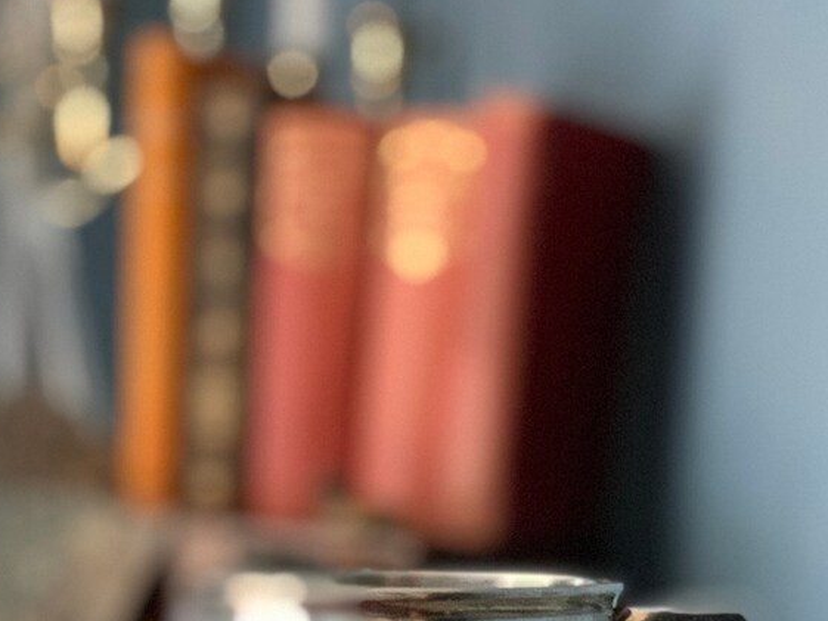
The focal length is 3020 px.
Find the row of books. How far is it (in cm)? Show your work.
Location: (371, 306)
Edges: (123, 230), (610, 375)
Apparent size = √((610 - 123)² + (375 - 230)²) = 508 px
Real size ≈ 17.8 cm
Depth = focal length · real size / apparent size = 3020 · 17.8 / 508 = 105.8 cm
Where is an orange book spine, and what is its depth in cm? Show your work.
Location: (154, 272)
Edges: (149, 505), (158, 27)
Apparent size = √((158 - 149)² + (505 - 27)²) = 478 px
Real size ≈ 17.7 cm
Depth = focal length · real size / apparent size = 3020 · 17.7 / 478 = 111.8 cm
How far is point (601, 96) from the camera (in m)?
1.069
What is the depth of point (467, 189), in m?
0.997
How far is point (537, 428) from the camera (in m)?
0.997
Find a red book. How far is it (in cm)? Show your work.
Location: (492, 325)
Edges: (470, 552), (517, 96)
Apparent size = √((517 - 470)² + (552 - 96)²) = 458 px
Real size ≈ 15.2 cm
Depth = focal length · real size / apparent size = 3020 · 15.2 / 458 = 100.2 cm
